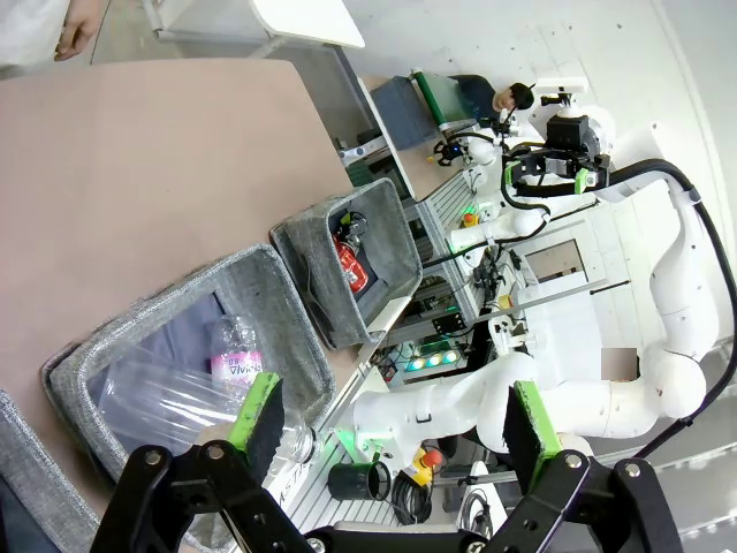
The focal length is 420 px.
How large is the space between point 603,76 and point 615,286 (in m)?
1.530

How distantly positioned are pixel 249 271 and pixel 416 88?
144.1cm

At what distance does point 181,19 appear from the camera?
62.34 inches

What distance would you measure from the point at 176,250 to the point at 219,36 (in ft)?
6.427

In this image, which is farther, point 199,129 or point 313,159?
point 313,159

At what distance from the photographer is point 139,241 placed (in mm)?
433

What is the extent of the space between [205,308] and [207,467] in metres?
0.421

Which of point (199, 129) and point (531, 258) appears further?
point (531, 258)

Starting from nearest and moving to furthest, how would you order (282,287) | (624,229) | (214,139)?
1. (282,287)
2. (214,139)
3. (624,229)

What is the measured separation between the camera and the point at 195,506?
9.3cm

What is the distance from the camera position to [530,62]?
242.8 cm

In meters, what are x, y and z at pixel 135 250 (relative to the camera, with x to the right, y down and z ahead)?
(-0.266, -0.037, 0.426)

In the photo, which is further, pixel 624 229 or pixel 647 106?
pixel 624 229

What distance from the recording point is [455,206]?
2.060m

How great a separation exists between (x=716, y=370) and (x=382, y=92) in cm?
328.8

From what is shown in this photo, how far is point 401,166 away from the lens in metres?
1.638

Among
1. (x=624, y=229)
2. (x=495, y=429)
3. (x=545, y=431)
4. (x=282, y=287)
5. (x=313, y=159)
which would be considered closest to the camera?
(x=545, y=431)

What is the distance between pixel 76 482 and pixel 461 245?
170.9 centimetres

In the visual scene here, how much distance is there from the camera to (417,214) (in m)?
1.755

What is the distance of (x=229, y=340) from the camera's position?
49.9 centimetres

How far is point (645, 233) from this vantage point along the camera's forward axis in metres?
2.607

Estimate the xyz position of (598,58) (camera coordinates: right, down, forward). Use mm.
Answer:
(1517, -1481, 2183)

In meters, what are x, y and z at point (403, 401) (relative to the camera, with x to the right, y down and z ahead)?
(0.075, 0.251, 0.859)
